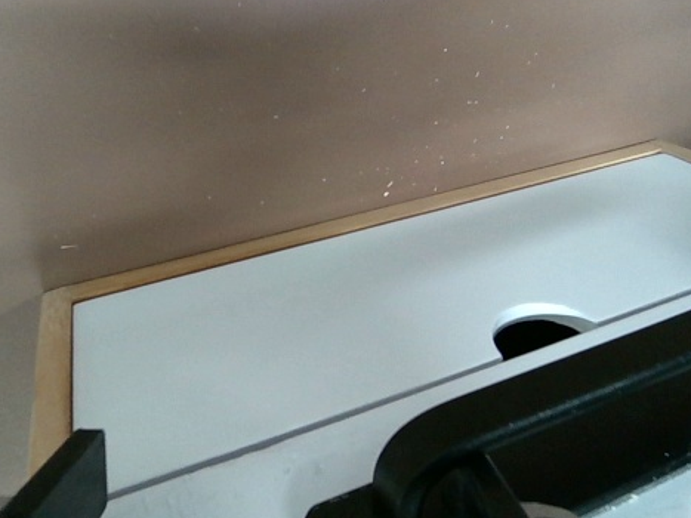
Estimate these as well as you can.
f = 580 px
How far from the tips of my gripper is the drawer at pixel <323, 324> in mm? -> 81 millimetres
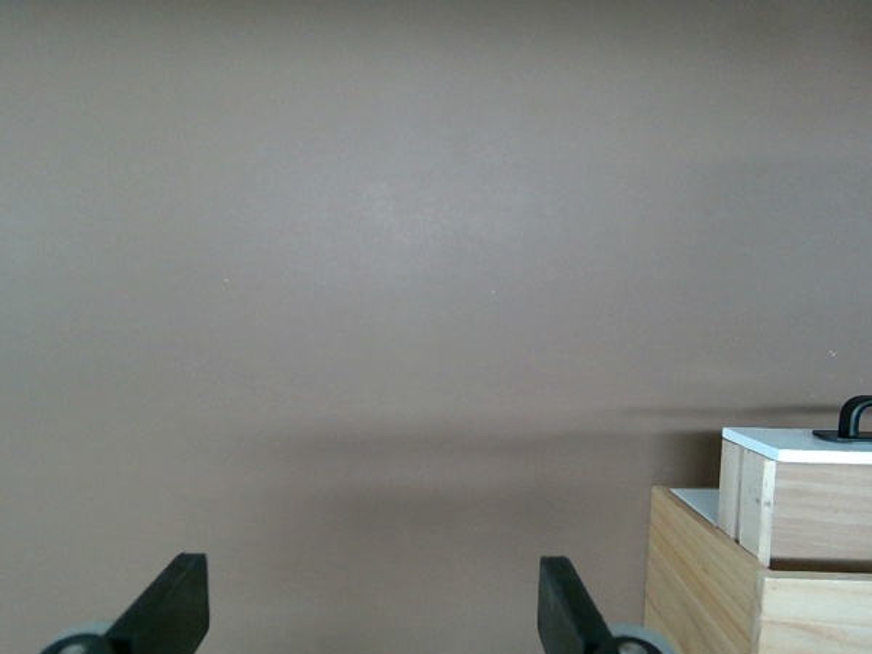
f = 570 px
How far from the tips of my gripper is the oak box at pixel <756, 603> in mm? -> 371 millimetres
